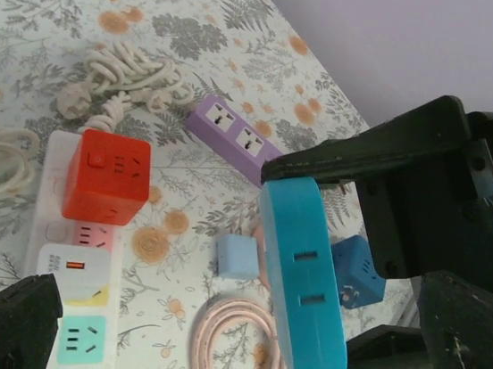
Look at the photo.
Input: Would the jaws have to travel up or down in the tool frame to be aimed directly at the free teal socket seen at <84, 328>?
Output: The gripper should go down.
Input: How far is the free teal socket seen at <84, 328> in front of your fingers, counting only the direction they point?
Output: Estimated 14.4 centimetres.
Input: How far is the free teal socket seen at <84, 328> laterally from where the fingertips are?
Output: 11.8 centimetres left, more or less.
